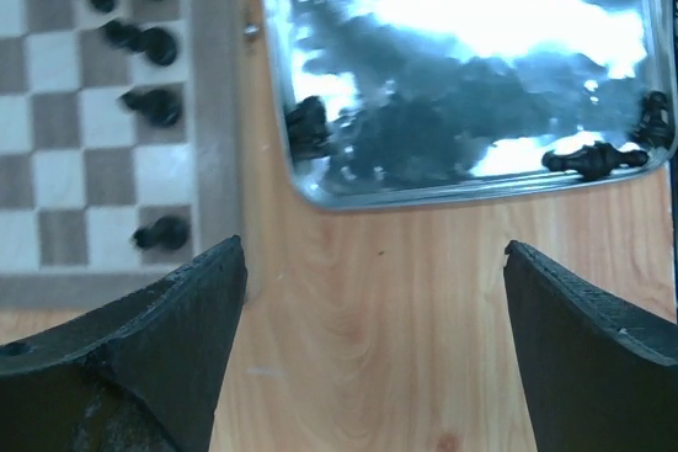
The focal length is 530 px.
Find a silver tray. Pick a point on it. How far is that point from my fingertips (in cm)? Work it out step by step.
Where the fingertips would meet: at (374, 252), depth ~ 14.9 cm
Silver tray: at (469, 3), depth ~ 26.1 cm
Forward = object depth - fingertip depth = 26.1 - 14.9 = 11.2 cm
Right of the fingertips ~ 4.5 cm
Down from the fingertips ~ -10.9 cm
Distance = sqrt(forward**2 + right**2 + down**2) = sqrt(11.2**2 + 4.5**2 + (-10.9)**2) = 16.3 cm
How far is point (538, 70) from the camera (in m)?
0.258
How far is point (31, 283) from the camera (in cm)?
28.3
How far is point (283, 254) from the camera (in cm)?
28.7
